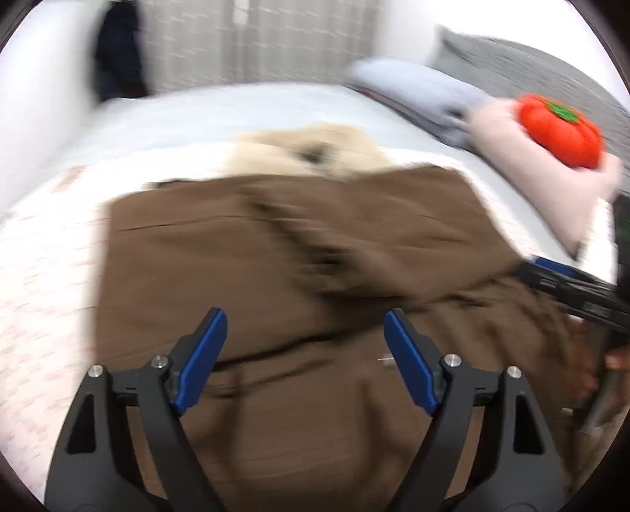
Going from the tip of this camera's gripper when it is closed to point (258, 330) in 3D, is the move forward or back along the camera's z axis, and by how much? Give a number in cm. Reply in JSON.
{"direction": "forward", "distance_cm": 2.7}

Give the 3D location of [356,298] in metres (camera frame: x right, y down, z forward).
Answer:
(0.036, 0.035, 0.172)

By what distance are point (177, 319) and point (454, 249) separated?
0.279 metres

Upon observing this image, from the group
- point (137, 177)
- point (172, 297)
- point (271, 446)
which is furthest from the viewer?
point (137, 177)

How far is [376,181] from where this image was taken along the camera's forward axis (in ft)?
0.994

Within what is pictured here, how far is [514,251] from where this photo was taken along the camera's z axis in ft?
0.784

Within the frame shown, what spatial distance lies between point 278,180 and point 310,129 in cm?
19.8

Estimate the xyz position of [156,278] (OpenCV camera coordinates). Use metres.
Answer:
(-0.126, 0.023, 0.175)

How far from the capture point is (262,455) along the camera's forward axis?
0.097 m

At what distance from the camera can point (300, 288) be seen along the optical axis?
0.179m

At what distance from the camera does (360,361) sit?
0.152 m

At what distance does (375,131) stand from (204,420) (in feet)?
2.242

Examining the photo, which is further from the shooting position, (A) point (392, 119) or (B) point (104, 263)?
(A) point (392, 119)

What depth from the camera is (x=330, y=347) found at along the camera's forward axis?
0.158 meters

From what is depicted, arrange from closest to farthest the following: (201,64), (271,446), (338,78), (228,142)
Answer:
(271,446)
(228,142)
(201,64)
(338,78)

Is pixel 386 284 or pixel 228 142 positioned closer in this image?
pixel 386 284

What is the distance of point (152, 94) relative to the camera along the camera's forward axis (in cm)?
152.0

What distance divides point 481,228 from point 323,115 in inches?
22.07

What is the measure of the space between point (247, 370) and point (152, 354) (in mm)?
65

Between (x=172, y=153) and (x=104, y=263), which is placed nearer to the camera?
(x=104, y=263)

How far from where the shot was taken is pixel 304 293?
177mm

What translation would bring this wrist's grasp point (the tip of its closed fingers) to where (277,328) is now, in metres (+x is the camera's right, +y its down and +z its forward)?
(-0.020, 0.019, 0.030)

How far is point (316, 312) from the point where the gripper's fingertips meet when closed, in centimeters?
3.9

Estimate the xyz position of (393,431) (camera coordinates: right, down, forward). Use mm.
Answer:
(54, 111, 111)

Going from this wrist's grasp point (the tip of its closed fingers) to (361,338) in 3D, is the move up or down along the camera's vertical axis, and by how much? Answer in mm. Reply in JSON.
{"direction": "down", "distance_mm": 29}

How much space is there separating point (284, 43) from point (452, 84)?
1639mm

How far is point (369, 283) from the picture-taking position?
169mm
